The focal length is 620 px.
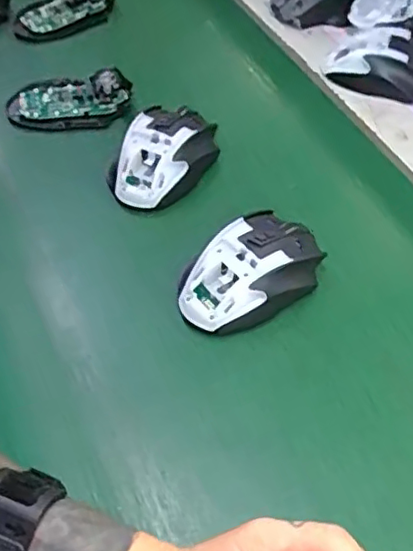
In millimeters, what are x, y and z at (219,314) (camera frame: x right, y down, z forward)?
(9, 28, 431)

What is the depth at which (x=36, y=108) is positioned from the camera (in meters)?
0.584

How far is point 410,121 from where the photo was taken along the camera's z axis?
23.45 inches

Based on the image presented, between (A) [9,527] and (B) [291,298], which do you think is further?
(B) [291,298]

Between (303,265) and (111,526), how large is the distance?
0.781 feet

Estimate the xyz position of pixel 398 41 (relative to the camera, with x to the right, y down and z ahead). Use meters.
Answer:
(0.180, -0.218, 0.615)

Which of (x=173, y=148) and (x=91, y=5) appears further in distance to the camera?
(x=91, y=5)

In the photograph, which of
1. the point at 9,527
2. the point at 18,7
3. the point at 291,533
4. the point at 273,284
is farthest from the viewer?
the point at 18,7

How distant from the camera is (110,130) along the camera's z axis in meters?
0.590

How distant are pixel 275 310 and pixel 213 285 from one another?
0.157 feet

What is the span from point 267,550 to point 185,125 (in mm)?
374

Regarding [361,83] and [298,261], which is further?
[361,83]

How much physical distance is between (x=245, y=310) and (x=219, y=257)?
0.043 m

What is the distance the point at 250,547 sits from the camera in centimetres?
24.5

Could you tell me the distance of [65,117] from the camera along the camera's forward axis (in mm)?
587

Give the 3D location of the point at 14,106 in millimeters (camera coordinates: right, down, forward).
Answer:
(-179, -156, 589)

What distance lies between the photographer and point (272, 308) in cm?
44.1

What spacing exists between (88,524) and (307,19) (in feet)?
1.936

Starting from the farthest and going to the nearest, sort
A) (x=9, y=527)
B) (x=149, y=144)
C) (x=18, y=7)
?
1. (x=18, y=7)
2. (x=149, y=144)
3. (x=9, y=527)

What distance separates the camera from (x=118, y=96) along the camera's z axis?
1.970ft

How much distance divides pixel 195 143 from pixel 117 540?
1.133 ft

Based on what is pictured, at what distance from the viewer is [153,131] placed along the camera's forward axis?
0.526 meters

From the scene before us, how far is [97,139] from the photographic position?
60.1 cm
